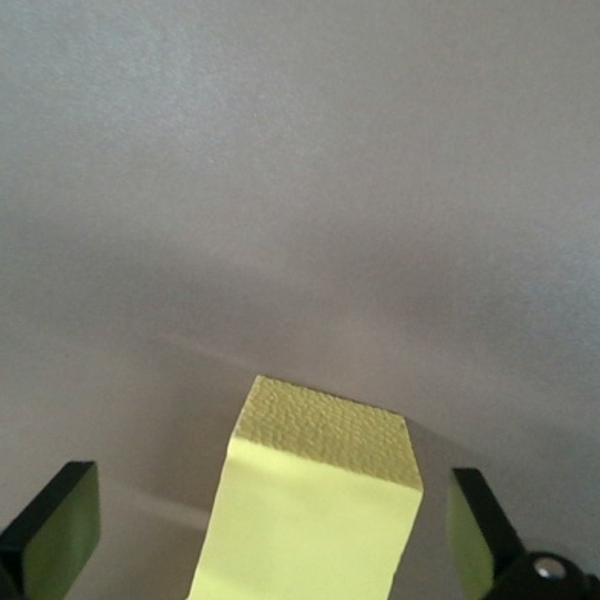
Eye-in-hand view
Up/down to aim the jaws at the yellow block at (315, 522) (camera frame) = down
